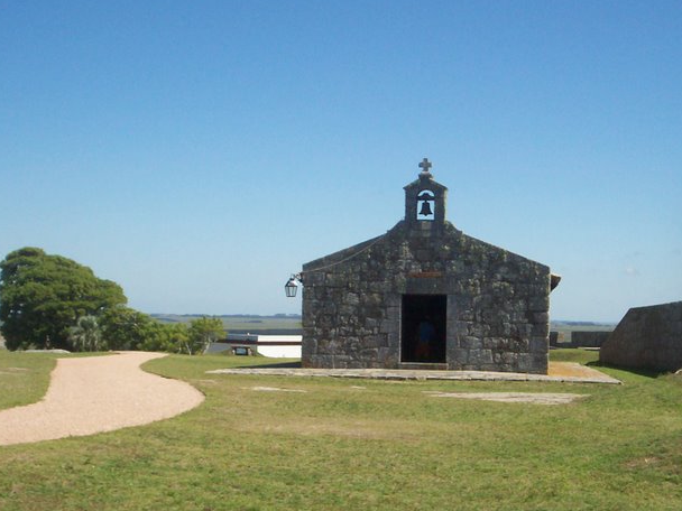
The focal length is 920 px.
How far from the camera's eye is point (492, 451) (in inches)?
440

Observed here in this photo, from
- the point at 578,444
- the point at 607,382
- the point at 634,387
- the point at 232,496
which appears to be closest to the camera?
the point at 232,496

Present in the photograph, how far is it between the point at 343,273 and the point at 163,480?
650 inches

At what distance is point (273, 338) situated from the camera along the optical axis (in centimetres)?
7131

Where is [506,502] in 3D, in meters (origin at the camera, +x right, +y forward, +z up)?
(1.53, 8.34, -2.29)

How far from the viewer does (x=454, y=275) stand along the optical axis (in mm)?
24913

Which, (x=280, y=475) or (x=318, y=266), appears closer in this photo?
(x=280, y=475)

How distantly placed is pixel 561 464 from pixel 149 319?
49.3m

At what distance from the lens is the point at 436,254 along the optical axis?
82.1 feet

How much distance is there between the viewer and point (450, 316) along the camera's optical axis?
24831 mm

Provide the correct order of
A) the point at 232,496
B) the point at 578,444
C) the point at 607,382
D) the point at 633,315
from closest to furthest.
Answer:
1. the point at 232,496
2. the point at 578,444
3. the point at 607,382
4. the point at 633,315

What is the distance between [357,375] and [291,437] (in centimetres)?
1118

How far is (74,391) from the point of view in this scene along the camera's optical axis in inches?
677

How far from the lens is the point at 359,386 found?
20.6 m

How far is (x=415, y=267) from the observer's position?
82.2 ft

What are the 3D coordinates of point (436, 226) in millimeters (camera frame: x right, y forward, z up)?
(2618, 25082, 769)

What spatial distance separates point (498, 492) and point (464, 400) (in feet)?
28.4

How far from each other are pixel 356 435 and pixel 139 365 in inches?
595

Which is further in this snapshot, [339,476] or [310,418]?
[310,418]

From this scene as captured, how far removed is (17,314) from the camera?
52981 millimetres

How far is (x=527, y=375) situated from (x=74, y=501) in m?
17.0

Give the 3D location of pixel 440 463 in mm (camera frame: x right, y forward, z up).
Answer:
(1122, 10251, -2354)

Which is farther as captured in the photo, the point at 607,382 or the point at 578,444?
the point at 607,382
